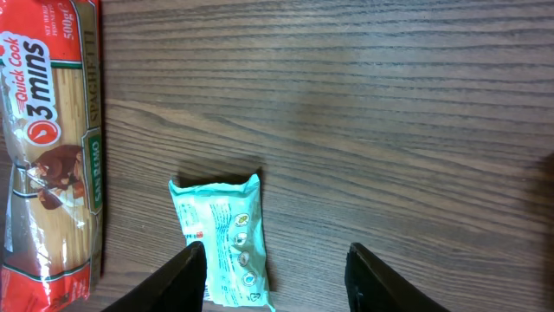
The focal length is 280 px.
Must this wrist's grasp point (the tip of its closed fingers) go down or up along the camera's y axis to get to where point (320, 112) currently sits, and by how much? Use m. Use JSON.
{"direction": "up", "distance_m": 0.067}

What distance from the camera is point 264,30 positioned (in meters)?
0.201

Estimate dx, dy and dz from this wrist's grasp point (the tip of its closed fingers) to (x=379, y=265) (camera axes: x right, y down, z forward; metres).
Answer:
(0.029, -0.005, -0.019)

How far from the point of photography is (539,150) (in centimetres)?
19.0

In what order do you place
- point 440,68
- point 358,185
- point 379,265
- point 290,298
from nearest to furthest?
point 379,265, point 440,68, point 358,185, point 290,298

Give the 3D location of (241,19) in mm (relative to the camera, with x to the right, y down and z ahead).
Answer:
(-24, -98, 202)

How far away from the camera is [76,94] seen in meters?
0.212

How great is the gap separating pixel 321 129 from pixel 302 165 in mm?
33

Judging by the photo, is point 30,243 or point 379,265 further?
point 30,243

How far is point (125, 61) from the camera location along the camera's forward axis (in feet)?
0.746

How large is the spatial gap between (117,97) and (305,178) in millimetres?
173

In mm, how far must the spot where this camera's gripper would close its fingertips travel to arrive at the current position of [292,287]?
186

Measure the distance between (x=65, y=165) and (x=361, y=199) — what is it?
235 millimetres

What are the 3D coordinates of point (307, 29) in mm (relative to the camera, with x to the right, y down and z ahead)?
(23, -88, 196)

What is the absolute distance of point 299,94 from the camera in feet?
0.685

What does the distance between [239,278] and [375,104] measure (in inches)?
6.86

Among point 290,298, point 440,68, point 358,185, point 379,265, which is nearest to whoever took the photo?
point 379,265

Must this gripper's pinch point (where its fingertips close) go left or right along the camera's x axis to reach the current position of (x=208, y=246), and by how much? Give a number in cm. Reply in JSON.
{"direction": "left", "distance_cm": 5.5}

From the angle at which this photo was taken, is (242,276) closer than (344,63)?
No

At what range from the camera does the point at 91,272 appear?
27.0cm

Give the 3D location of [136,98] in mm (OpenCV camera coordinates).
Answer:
(-116, -47, 234)

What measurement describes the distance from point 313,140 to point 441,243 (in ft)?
0.427

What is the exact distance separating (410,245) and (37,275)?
311mm

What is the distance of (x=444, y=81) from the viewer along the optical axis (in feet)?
0.620

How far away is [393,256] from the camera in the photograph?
0.757ft

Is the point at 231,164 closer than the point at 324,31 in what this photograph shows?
No

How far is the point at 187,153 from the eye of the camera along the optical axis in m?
0.240
